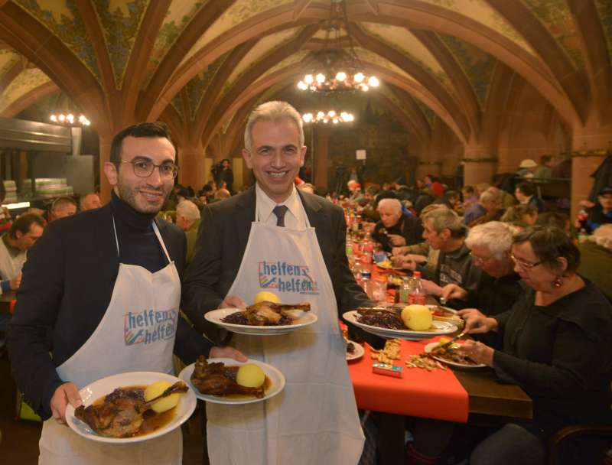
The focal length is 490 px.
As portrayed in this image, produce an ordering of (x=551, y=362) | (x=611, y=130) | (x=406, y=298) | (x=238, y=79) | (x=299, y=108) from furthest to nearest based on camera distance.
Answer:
(x=299, y=108) > (x=238, y=79) > (x=611, y=130) > (x=406, y=298) > (x=551, y=362)

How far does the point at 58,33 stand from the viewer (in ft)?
27.0

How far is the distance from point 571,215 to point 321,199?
9114mm

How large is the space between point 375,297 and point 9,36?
26.1ft

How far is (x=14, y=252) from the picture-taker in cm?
426

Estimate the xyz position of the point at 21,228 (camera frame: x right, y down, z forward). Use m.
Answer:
(-2.43, -0.04, 4.17)

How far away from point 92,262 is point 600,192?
735 cm

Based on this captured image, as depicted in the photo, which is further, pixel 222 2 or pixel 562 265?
pixel 222 2

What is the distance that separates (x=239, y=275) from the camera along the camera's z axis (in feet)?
6.29

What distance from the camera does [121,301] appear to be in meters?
1.62

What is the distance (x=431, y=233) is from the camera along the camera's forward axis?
163 inches

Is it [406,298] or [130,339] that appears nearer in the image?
[130,339]

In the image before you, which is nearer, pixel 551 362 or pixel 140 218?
pixel 140 218

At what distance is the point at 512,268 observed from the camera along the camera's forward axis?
3215 mm

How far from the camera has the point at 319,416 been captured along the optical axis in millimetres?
1999

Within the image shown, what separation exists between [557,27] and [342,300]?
9.08 metres

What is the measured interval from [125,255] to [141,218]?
139 mm

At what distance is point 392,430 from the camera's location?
2344 millimetres

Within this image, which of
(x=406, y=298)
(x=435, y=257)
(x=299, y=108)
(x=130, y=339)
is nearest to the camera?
(x=130, y=339)

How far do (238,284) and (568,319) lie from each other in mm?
1503

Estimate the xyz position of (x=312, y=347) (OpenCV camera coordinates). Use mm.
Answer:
(26, 467, 1985)

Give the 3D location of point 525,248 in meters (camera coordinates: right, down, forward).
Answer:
(1.09, 0.08, 2.43)

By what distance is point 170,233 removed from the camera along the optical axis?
1868 millimetres
